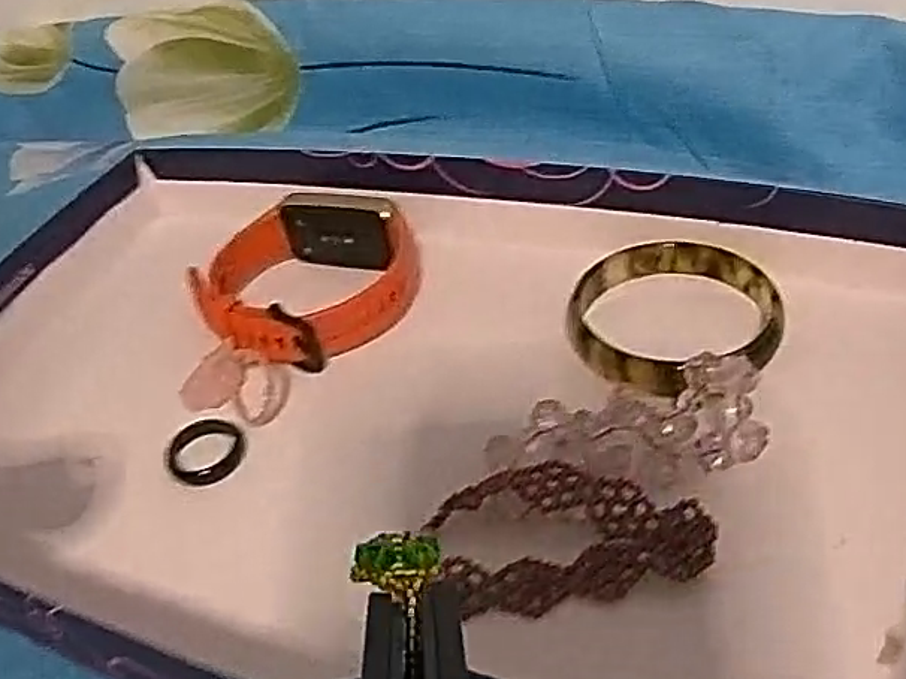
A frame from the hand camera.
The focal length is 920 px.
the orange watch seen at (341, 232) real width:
6.7 cm
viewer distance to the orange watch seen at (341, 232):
29.3 cm
